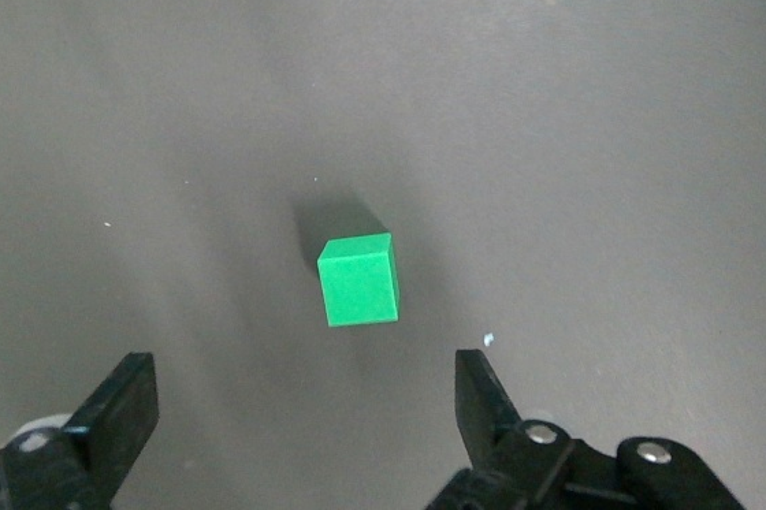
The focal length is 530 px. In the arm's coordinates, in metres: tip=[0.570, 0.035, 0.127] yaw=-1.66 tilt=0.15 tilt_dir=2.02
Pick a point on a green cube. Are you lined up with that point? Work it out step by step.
Green cube: pixel (356, 264)
Spot straight below the gripper: (342, 287)
Offset right in the image ≈ 0.006 m
Offset up in the image ≈ 0.012 m
Image right, in the arm's axes = (cos(yaw), sin(yaw)) = (cos(-1.66), sin(-1.66)) = (-0.089, -0.996)
Image up, in the arm's axes = (-sin(yaw), cos(yaw)) = (0.996, -0.089)
Move = offset right · image right + offset up · image up = 0.006 · (-0.089, -0.996) + 0.012 · (0.996, -0.089) = (0.011, -0.007) m
Target = tip + move = (0.570, 0.035) + (0.011, -0.007) = (0.581, 0.028) m
Length of the move = √(0.011² + (-0.007)²) = 0.013 m
Lined up (within 0.02 m)? 0.013 < 0.02, so yes
